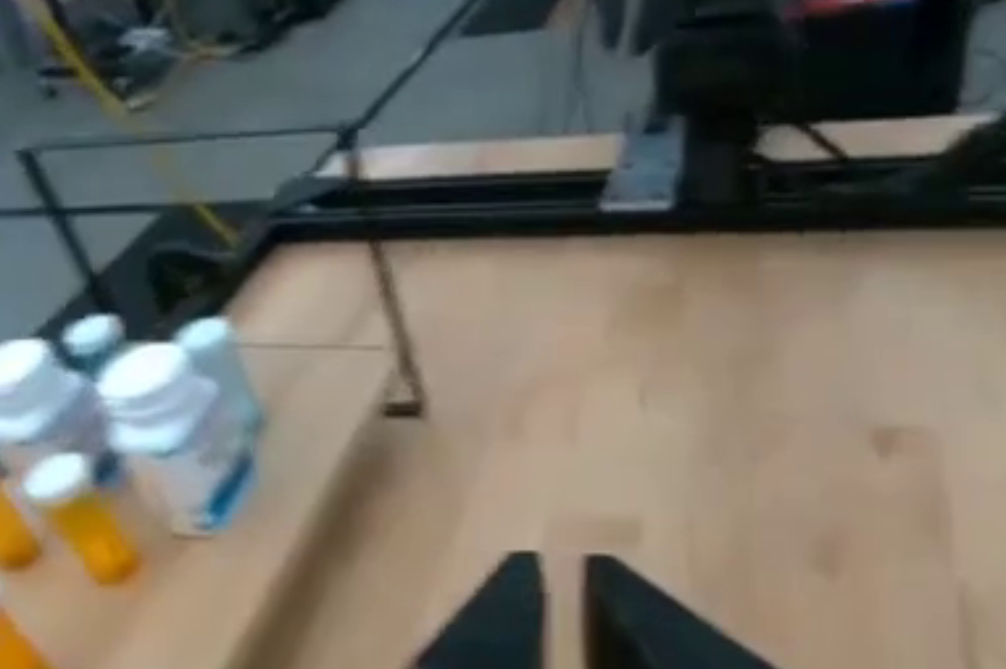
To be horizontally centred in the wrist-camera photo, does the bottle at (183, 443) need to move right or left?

Right.

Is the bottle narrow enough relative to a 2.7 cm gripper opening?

No.

